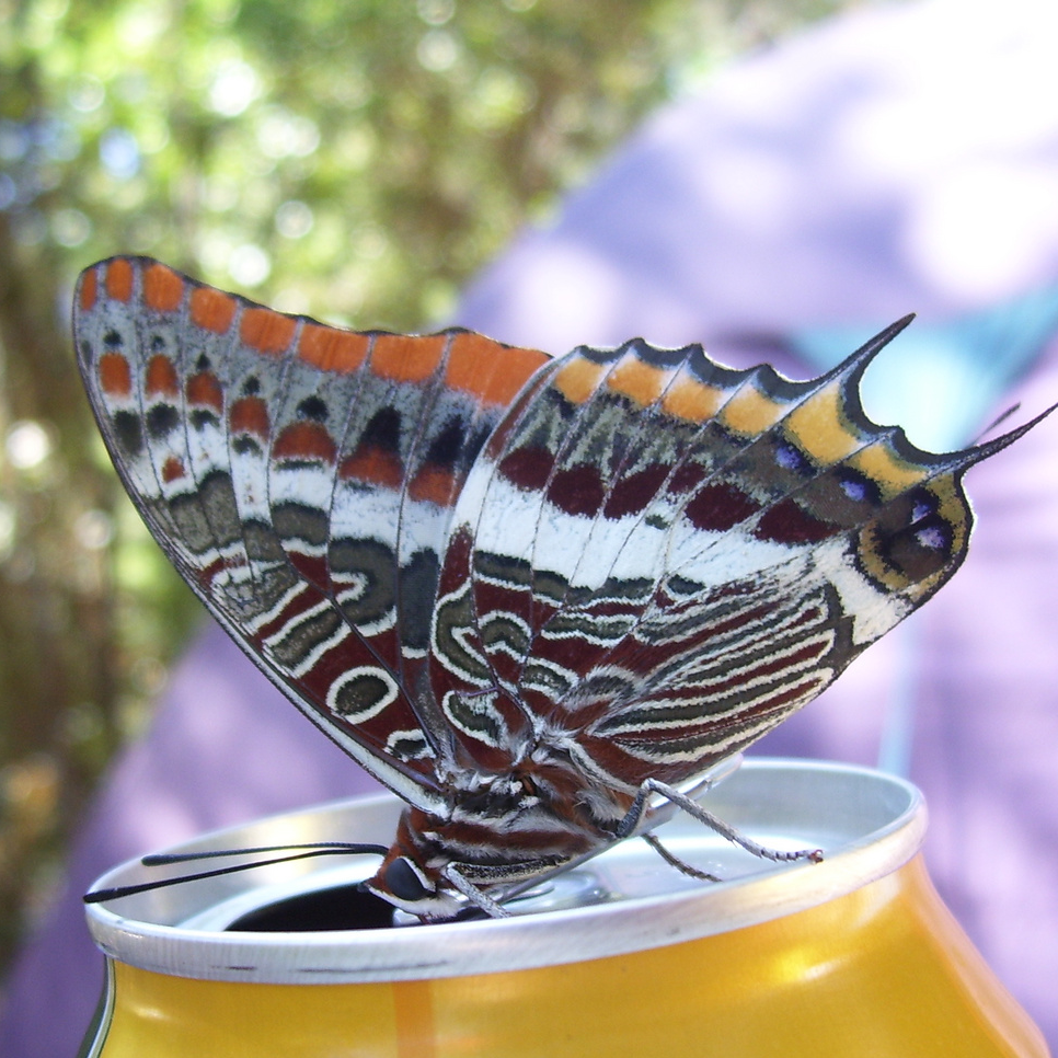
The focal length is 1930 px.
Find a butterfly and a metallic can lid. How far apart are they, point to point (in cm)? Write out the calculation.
Butterfly: pixel (514, 555), depth ≈ 13.8 cm
Metallic can lid: pixel (548, 912), depth ≈ 10.8 cm
Gap in the image plane ≈ 2.1 cm
Depth gap = 13.8 - 10.8 = 3.0 cm
Straight-line distance = √(gap in the image plane² + depth gap²) = √(2.1² + 3.0²) = 3.7 cm
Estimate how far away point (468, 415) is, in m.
0.14
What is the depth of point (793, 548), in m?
0.13
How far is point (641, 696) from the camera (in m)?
0.14
